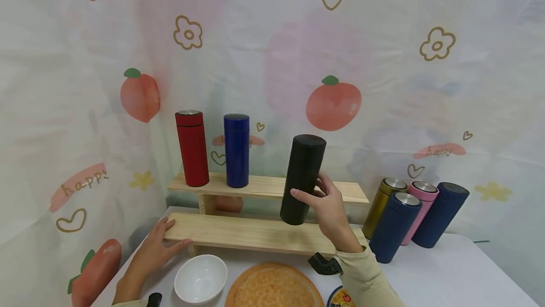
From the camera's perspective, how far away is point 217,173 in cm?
65.1

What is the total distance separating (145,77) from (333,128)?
0.561 meters

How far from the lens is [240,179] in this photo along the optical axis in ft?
1.871

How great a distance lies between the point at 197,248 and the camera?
0.593m

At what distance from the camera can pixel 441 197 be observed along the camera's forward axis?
53.2 cm

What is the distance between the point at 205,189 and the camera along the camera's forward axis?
0.564 m

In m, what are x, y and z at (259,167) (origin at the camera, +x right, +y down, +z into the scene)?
(-0.011, 0.050, 0.660)

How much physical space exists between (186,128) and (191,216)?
28.3cm

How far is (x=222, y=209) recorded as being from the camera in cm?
72.4

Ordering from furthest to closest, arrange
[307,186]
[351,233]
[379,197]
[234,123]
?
[379,197], [234,123], [307,186], [351,233]

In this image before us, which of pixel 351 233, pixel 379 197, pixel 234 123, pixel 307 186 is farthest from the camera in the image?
pixel 379 197

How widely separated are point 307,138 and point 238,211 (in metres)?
0.452

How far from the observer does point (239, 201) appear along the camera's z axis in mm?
708

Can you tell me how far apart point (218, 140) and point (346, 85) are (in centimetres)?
39.1

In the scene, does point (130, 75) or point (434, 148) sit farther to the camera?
point (434, 148)

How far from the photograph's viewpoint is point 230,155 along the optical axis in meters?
0.543

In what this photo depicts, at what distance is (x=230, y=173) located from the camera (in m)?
0.565

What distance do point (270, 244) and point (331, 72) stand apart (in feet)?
1.663

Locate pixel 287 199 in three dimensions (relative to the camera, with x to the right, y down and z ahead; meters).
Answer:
(0.055, 0.113, 0.459)

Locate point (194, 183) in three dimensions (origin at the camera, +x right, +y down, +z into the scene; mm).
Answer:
(-190, 91, 575)

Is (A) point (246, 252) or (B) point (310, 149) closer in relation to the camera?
(B) point (310, 149)

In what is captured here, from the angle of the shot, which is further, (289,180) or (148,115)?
(148,115)

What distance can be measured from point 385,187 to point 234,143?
1.393 ft
